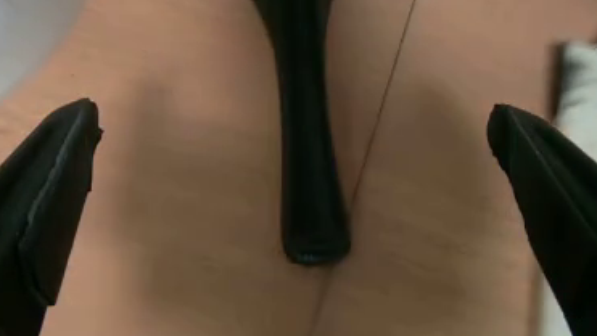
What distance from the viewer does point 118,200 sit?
0.673ft

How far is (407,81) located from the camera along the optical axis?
0.216m

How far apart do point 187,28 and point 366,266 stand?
123mm

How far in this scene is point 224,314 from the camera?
19.7cm

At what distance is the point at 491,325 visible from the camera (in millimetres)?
205

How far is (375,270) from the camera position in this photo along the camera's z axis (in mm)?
206

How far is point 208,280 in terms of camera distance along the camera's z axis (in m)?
0.200

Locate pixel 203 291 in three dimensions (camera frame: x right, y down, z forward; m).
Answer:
(-0.036, 0.047, 0.199)

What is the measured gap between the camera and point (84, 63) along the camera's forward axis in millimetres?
213

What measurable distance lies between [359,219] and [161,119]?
9.0cm

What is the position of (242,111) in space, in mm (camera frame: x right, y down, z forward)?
(-23, -24, 213)

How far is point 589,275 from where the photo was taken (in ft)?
0.311

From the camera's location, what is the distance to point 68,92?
0.209m

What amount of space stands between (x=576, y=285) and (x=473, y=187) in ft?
0.388

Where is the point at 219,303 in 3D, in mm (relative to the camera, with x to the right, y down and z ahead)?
(-30, 51, 198)

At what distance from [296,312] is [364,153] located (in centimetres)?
6.7

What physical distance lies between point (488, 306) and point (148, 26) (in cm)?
17.8

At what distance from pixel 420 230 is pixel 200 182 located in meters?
0.089
